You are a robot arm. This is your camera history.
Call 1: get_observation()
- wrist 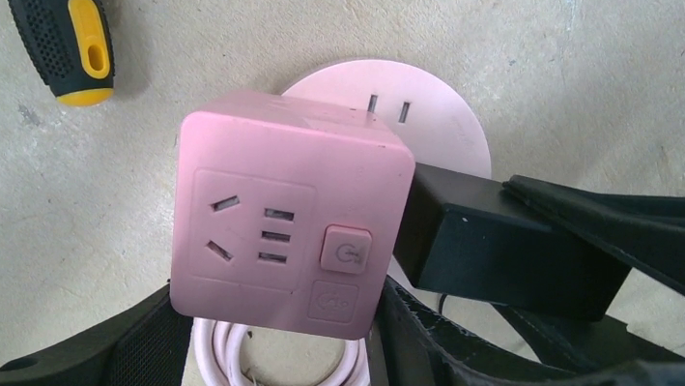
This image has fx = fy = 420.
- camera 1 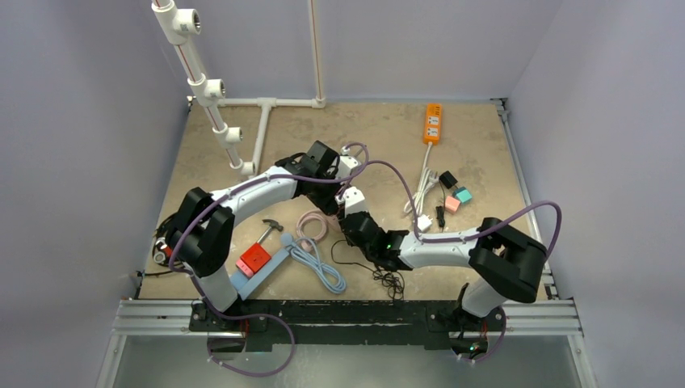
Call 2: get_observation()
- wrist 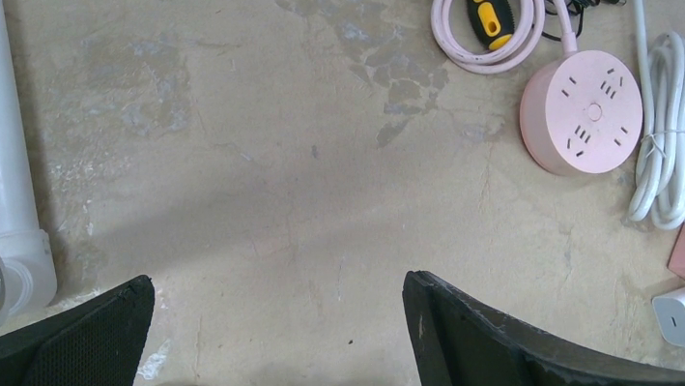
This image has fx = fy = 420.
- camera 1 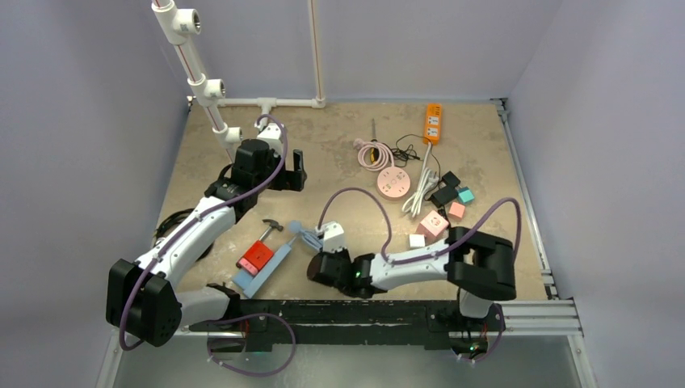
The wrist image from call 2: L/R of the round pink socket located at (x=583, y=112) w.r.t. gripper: right
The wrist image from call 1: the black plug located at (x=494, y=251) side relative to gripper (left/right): right
